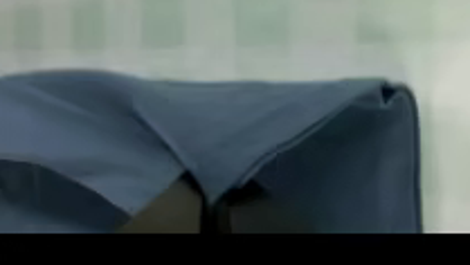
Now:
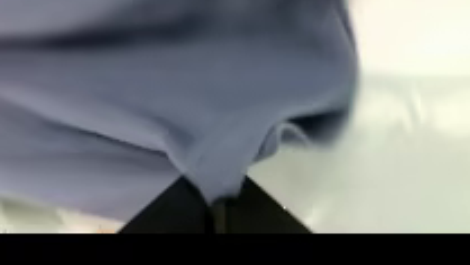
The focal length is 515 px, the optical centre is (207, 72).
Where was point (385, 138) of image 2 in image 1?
out of view
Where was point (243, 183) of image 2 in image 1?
on the gripper
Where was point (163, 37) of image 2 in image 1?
out of view
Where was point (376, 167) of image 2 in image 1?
out of view
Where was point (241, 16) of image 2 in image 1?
out of view
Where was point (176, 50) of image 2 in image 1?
out of view
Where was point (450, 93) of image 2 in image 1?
out of view
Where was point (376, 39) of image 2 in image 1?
out of view
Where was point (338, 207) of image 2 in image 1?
out of view
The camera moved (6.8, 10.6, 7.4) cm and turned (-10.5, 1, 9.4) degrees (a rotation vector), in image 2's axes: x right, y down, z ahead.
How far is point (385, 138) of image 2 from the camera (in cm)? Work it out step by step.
Same point in image 1: out of view, so can't triangulate
Depth ~ 22.6 cm
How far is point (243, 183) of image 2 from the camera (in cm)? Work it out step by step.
Same point in image 1: it moves with the camera, so can't triangulate
Depth ~ 16.8 cm
